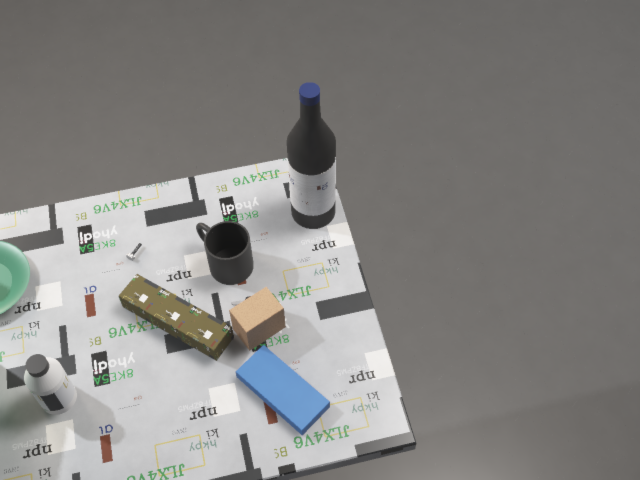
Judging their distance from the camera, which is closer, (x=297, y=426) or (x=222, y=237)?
(x=297, y=426)

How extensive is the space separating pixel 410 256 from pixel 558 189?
0.506 m

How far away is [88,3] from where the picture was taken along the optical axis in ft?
10.011

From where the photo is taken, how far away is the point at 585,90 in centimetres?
280.4

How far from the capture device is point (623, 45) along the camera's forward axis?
2.911m

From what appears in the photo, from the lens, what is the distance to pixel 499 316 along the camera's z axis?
236.5 cm

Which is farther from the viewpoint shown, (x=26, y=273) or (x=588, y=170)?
(x=588, y=170)

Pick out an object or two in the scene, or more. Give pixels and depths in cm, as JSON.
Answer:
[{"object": "bottle", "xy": [49, 384], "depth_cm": 123.5}, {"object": "box", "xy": [176, 316], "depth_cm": 135.1}]

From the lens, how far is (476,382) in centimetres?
226.1

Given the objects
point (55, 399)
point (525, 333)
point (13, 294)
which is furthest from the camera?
point (525, 333)

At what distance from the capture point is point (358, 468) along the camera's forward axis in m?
2.142

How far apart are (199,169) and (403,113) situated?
664mm

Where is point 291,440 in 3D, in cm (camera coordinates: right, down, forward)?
(-4.2, 29.3, 128.1)

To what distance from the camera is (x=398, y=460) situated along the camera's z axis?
2152mm

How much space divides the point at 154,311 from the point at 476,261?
130.6cm

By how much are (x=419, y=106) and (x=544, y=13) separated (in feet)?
2.018

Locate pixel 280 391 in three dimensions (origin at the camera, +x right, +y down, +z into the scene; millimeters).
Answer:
(-59, 225, 1299)

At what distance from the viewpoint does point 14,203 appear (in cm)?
258.8
